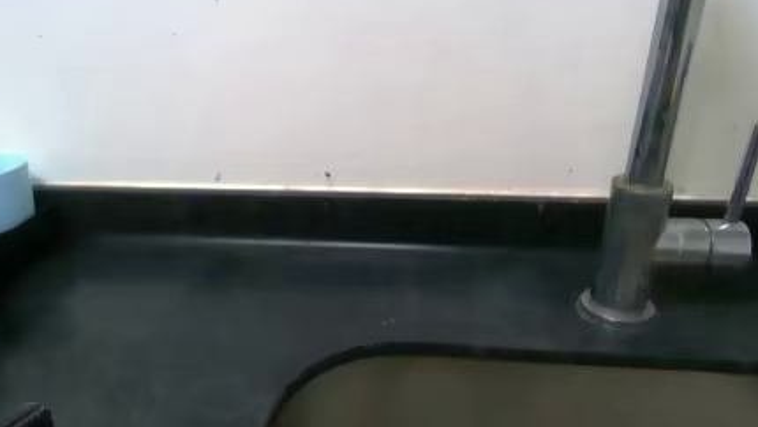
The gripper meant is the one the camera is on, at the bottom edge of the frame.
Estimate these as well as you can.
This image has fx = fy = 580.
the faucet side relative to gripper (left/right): right
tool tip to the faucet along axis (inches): 10
